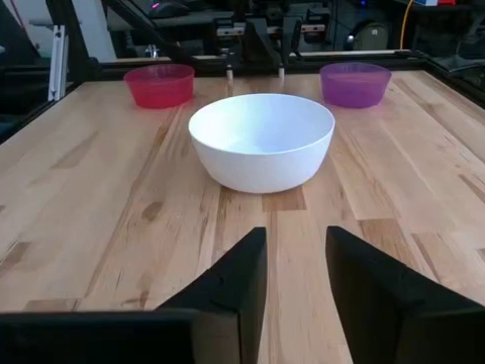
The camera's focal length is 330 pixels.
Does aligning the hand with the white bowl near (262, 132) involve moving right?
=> No.
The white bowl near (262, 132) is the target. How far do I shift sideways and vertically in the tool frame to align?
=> You'd move 2.1 cm left and 3.4 cm down.
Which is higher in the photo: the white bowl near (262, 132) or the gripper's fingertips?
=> In the photo, the white bowl near (262, 132) appears higher than the gripper's fingertips.
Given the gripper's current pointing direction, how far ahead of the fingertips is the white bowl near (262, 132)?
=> Estimated 33.0 cm.
